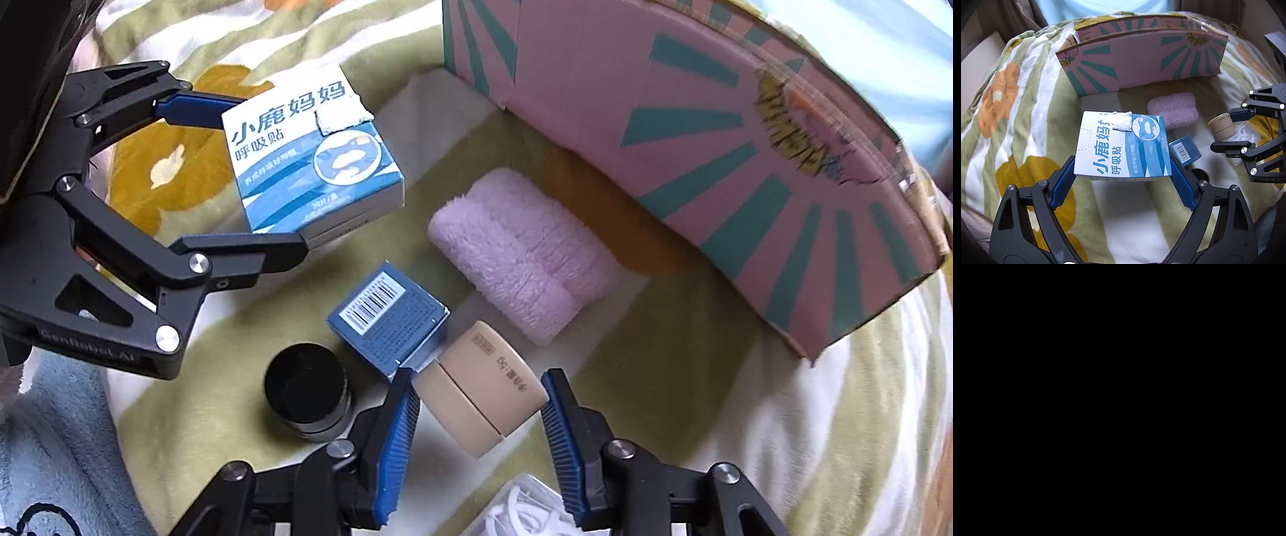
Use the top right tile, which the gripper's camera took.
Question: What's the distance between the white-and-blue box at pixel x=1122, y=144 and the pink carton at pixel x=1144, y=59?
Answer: 13.4cm.

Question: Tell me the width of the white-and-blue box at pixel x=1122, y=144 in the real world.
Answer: 8.2cm.

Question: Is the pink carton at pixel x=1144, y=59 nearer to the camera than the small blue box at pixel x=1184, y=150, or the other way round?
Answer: The small blue box.

